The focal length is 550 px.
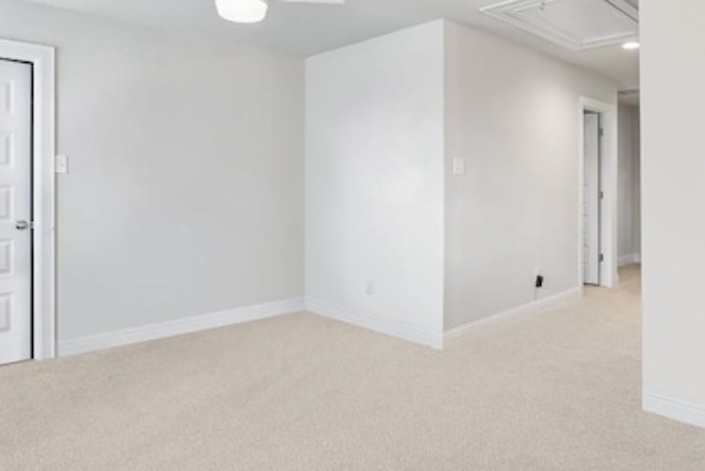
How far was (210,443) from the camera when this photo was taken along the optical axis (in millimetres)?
2739

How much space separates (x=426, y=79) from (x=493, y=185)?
108 cm

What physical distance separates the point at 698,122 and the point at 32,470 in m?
3.47

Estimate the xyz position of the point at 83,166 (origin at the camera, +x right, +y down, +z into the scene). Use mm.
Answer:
(-1959, -519, 4106)

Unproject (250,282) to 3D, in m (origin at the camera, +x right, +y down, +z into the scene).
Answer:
(-0.91, 0.40, 5.08)

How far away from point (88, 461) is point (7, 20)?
2.92 meters

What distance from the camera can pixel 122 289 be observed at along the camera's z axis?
4.36 m

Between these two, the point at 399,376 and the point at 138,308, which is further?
the point at 138,308

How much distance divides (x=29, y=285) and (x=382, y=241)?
8.52ft

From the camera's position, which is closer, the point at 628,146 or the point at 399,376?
the point at 399,376

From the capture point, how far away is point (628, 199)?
26.7 ft

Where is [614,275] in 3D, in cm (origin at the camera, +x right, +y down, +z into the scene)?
(311, 46, 648)

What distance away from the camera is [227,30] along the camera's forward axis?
4.41 m

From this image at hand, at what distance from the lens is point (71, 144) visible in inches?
159

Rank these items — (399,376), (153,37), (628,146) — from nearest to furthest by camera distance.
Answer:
(399,376), (153,37), (628,146)

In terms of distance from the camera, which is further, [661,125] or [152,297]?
[152,297]

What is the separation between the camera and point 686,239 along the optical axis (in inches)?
108

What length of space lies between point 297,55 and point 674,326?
3.90 metres

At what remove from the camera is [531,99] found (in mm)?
4945

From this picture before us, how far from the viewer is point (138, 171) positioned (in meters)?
4.36

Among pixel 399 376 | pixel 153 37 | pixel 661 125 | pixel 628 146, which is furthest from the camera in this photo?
pixel 628 146

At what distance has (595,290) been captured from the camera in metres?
6.16

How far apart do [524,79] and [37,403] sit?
4345mm
